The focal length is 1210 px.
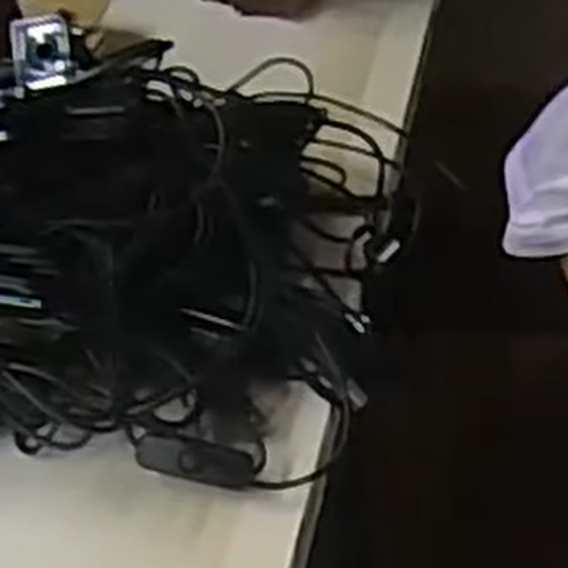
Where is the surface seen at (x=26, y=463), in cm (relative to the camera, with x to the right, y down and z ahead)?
(-10.1, 7.1, 48.7)

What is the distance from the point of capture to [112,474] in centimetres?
48.3

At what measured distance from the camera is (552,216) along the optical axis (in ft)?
1.949

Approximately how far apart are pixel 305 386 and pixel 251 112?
17.1 cm

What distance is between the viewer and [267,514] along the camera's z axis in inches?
18.02

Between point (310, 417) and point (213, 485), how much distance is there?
5.6 centimetres

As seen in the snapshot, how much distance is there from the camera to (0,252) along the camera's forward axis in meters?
0.480

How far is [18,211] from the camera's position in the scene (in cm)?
50.8

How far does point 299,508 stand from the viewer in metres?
0.459

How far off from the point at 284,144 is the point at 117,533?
0.247 m

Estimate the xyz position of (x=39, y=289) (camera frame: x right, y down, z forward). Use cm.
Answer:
(-9.4, 0.3, 48.2)

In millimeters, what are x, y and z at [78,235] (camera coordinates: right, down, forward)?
(-81, -19, 495)

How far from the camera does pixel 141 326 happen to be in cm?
48.7

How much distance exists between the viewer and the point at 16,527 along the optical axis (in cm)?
46.5

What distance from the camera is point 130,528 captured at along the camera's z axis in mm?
462
